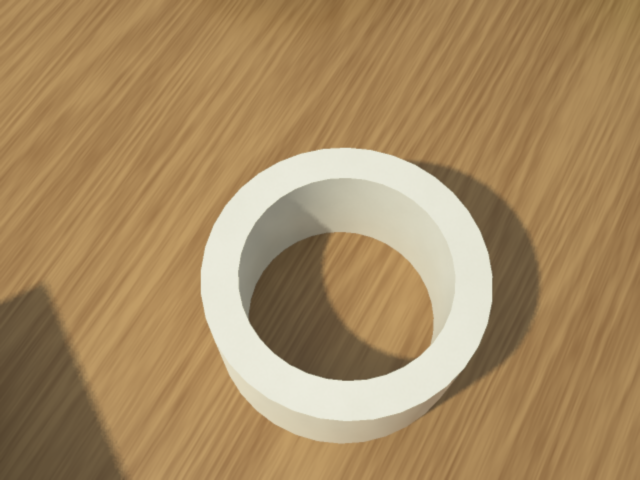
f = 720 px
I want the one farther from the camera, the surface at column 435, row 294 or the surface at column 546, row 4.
The surface at column 546, row 4
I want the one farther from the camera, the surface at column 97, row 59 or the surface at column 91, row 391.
The surface at column 97, row 59
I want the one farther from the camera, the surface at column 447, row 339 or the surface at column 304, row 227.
The surface at column 304, row 227
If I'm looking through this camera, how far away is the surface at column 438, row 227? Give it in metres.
Roughly 0.261 meters
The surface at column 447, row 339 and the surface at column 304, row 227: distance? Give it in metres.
Roughly 0.084 meters
